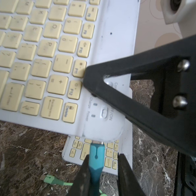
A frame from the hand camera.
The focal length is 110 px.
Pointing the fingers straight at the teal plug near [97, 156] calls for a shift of 0.5 cm left and 2.1 cm up.
